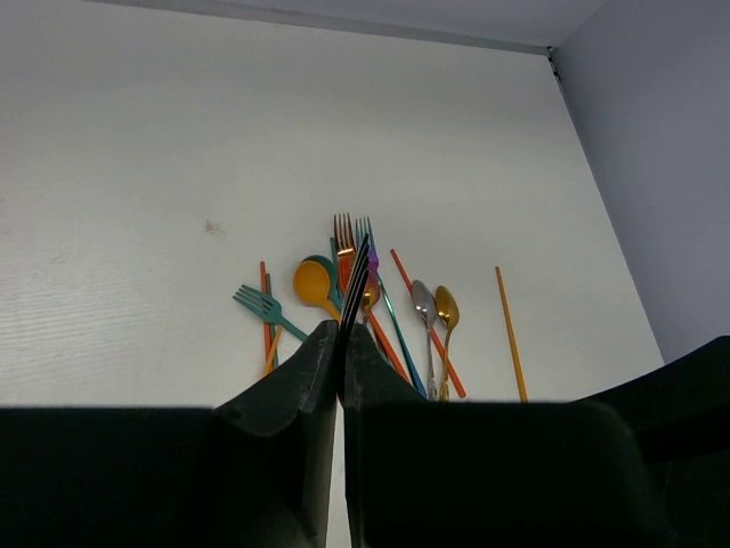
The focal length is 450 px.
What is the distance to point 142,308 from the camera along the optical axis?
394 mm

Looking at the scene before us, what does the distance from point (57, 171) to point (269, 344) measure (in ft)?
0.805

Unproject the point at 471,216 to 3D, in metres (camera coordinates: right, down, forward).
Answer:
(0.146, -0.085, 0.588)

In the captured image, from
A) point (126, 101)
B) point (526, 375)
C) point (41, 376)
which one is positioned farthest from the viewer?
point (526, 375)

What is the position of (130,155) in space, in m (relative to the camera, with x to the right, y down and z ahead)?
(-0.222, -0.120, 0.426)

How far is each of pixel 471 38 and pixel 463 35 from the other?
1.6cm

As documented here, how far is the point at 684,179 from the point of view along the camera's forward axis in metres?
0.659

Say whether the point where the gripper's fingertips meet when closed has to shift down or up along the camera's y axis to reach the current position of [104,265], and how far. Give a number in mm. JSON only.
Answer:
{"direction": "up", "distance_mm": 31}

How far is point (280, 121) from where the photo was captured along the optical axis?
1.660 ft

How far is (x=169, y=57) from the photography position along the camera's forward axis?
0.471 m

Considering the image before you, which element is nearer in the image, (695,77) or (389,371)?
(389,371)

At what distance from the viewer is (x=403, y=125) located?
1.909ft

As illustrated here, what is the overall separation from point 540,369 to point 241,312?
37.8 cm

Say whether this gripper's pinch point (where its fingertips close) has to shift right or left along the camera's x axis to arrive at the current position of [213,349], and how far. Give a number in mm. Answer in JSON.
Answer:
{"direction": "left", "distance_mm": 130}

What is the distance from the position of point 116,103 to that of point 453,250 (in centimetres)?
40.1

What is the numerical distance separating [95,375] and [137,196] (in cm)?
16.6

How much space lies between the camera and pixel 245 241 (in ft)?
1.477

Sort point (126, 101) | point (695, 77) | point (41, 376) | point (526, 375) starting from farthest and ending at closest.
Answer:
point (695, 77), point (526, 375), point (126, 101), point (41, 376)

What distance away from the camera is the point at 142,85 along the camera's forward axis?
0.450 metres

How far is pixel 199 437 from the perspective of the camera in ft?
0.135

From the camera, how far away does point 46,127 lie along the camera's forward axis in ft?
1.315

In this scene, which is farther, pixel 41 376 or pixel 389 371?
pixel 41 376

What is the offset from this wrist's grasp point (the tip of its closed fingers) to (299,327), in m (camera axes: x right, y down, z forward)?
(-0.056, 0.029, 0.300)

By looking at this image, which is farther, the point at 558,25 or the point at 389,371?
the point at 558,25

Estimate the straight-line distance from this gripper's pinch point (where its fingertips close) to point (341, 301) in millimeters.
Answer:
315

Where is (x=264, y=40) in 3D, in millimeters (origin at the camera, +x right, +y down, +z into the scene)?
(-115, -286, 527)

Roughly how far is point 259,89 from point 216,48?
0.212ft
